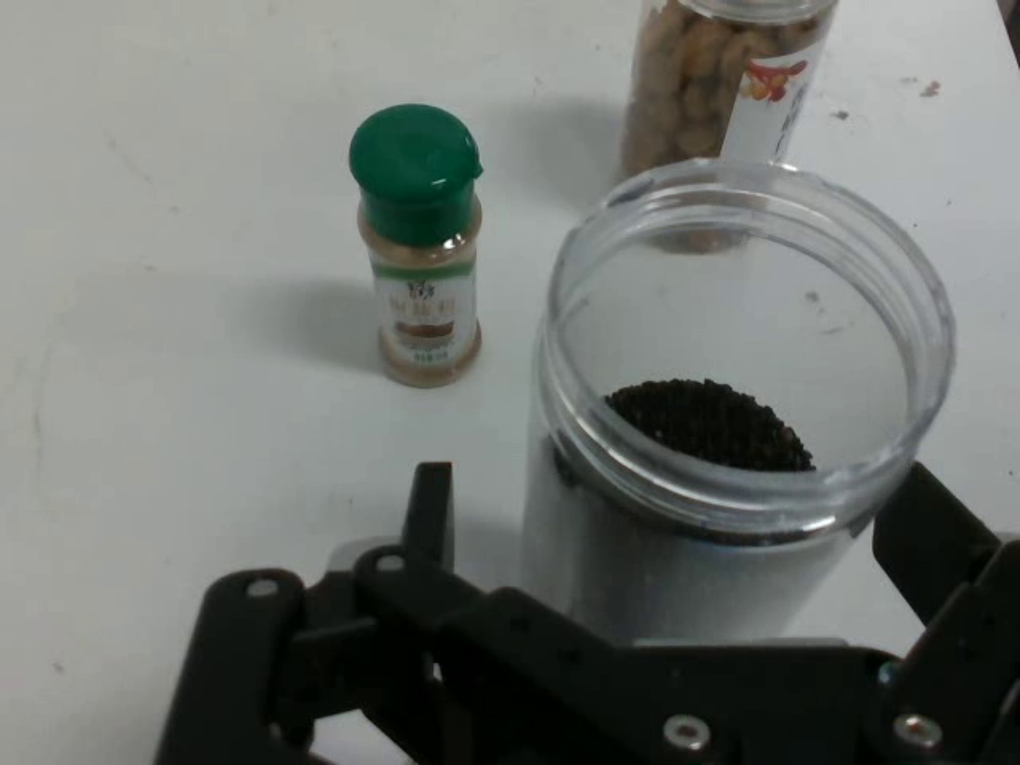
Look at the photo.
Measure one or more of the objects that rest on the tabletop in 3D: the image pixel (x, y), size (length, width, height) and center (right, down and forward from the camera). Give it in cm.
1. green-capped spice bottle: [416, 169]; [3.5, 3.4, 10.1]; [-2.7, -3.7, 31.1] cm

